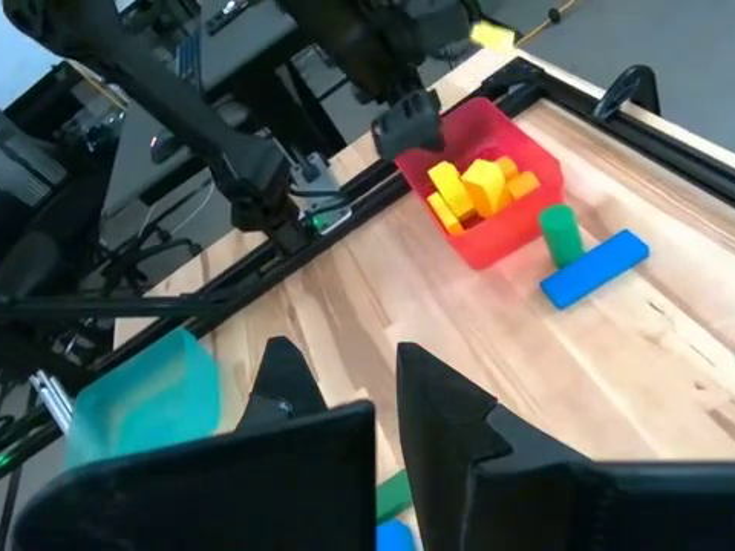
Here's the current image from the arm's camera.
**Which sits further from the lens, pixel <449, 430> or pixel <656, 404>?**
Pixel <656, 404>

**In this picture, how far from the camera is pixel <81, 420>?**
Approx. 24.3 in

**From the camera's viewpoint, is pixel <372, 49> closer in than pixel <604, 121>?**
Yes

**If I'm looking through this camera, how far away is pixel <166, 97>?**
Approx. 20.0 in

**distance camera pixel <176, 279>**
Approx. 32.1 in

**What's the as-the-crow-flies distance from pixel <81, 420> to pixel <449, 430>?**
Approx. 26.9 in

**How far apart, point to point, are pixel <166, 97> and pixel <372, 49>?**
Approx. 9.7 in

